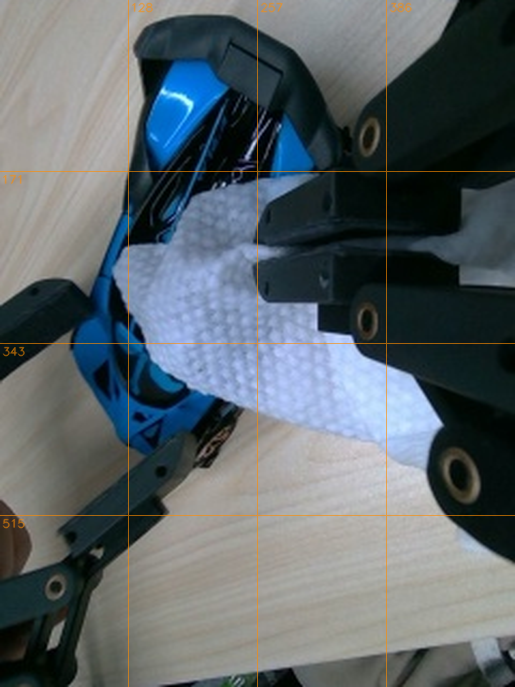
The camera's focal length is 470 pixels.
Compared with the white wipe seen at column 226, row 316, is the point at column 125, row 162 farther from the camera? Yep.
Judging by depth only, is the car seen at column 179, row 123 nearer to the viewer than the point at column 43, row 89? Yep.
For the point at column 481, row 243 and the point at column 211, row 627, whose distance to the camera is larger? The point at column 211, row 627 lies farther out.
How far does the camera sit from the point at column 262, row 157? Estimated at 10.5 centimetres.
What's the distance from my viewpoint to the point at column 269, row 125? The camera is 11.1 centimetres from the point at column 269, row 125.
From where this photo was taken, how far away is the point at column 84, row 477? Looks like 24.2 centimetres.
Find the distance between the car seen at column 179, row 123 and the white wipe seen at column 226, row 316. Roughly 6.1 centimetres in a straight line.
